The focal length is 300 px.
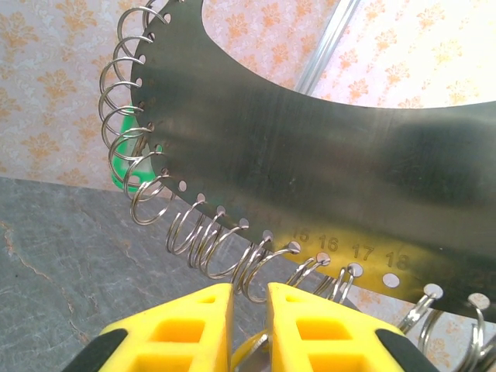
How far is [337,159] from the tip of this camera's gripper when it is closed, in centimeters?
6.0

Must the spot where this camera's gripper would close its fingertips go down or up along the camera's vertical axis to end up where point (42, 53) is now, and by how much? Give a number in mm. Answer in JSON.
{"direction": "up", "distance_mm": 254}

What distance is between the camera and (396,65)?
67.2cm

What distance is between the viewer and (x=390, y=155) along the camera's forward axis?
0.108 metres

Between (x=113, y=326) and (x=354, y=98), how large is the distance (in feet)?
2.517

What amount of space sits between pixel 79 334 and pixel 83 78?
0.442 m

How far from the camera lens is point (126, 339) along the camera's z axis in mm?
61

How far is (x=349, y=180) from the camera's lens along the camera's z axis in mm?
114

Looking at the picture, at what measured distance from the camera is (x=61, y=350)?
0.297 meters

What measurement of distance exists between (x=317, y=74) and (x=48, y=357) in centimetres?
79.7

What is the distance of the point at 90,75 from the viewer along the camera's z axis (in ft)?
1.824

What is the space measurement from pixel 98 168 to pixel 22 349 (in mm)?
428

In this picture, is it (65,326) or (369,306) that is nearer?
(65,326)

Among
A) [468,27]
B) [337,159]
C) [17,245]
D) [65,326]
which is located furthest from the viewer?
[468,27]

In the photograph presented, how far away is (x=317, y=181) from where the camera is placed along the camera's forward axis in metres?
0.119

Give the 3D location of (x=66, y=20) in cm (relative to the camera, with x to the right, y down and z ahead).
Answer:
(-30.7, -27.1, 49.8)

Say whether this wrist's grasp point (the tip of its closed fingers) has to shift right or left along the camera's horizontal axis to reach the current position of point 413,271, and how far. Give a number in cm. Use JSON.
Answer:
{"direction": "right", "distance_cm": 5.5}

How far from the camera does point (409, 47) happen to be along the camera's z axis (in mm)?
656

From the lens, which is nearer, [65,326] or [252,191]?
[252,191]

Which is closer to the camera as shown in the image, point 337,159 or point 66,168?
point 337,159

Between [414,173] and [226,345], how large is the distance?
0.082 m

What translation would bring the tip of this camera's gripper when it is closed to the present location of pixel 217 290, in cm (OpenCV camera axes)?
(-1.0, -0.6, -1.0)

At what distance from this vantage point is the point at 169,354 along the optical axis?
5.8 cm

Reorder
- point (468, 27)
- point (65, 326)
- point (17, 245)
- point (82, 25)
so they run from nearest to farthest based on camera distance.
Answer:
point (65, 326) → point (17, 245) → point (82, 25) → point (468, 27)

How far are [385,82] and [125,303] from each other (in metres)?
0.674

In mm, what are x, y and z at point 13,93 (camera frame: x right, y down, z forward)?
(-402, -153, 508)

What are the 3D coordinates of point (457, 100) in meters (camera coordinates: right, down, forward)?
(0.394, -0.159, 0.573)
